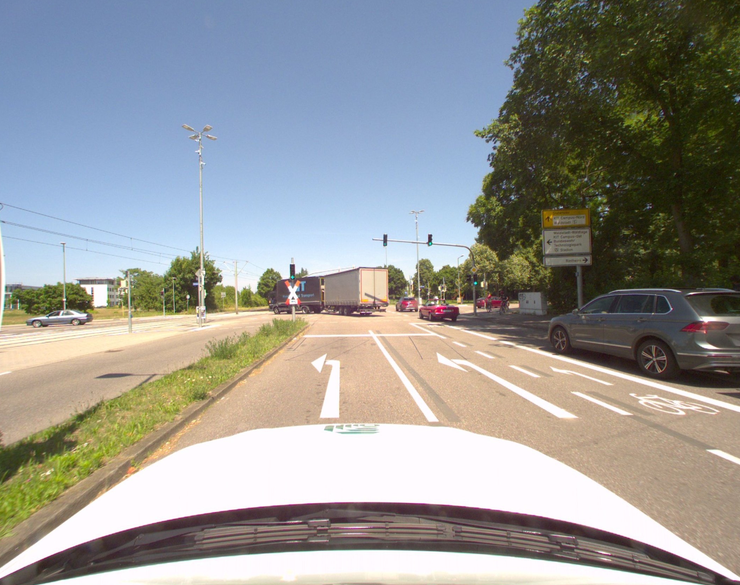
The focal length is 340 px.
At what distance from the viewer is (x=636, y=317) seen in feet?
23.1

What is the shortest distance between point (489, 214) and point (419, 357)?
553 inches

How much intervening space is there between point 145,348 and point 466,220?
18.2 metres

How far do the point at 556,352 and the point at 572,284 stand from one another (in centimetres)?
1227

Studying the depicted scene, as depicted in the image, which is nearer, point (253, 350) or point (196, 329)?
point (253, 350)

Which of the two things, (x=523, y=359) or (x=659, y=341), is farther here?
(x=523, y=359)

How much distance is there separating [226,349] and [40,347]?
10434 millimetres

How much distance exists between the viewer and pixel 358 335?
13349 millimetres

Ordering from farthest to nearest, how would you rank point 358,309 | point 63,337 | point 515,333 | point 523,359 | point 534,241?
point 358,309 > point 534,241 > point 63,337 > point 515,333 > point 523,359

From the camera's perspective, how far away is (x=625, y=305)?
24.2 feet

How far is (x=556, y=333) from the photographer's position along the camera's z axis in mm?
9330

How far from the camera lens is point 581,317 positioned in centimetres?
848

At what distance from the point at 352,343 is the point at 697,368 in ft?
26.2

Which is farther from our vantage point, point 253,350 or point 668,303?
point 253,350

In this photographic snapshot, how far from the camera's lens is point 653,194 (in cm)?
1428

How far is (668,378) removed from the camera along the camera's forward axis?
630 centimetres

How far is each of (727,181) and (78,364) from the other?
2127 centimetres

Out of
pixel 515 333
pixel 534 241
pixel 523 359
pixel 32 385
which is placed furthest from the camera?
pixel 534 241

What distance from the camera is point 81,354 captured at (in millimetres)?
10012

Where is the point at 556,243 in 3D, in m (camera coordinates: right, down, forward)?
(8.97, -2.34, 17.28)

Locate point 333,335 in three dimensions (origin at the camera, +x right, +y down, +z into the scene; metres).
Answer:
(-1.53, 1.70, 13.61)

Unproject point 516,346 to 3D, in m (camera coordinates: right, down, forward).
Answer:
(4.27, 1.58, 10.44)

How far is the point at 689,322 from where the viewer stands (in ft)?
20.0
